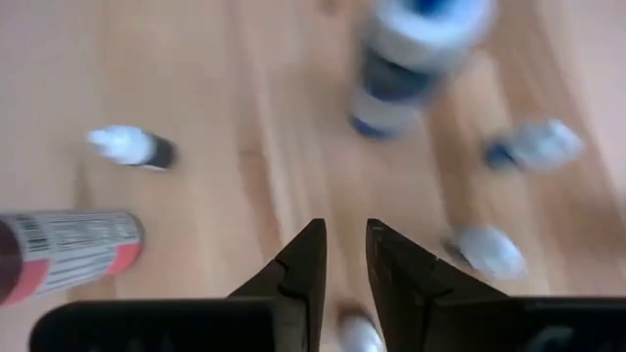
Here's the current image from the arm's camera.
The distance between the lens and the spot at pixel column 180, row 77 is 7.0 inches.
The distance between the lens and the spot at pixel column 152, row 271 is 6.7 inches.
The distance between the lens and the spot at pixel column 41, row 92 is 7.2 inches.
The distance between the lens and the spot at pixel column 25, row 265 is 4.1 inches.
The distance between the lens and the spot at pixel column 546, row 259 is 6.4 inches.
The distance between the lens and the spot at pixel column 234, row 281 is 6.6 inches.
